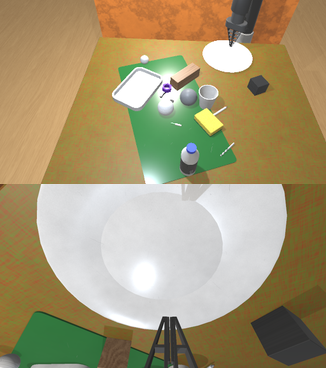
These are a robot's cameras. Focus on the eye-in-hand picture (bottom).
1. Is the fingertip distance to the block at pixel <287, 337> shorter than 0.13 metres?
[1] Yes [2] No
[2] No
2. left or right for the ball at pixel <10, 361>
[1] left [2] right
[1] left
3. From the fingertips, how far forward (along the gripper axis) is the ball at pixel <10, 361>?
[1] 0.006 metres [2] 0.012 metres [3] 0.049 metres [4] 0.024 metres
[3] 0.049 metres
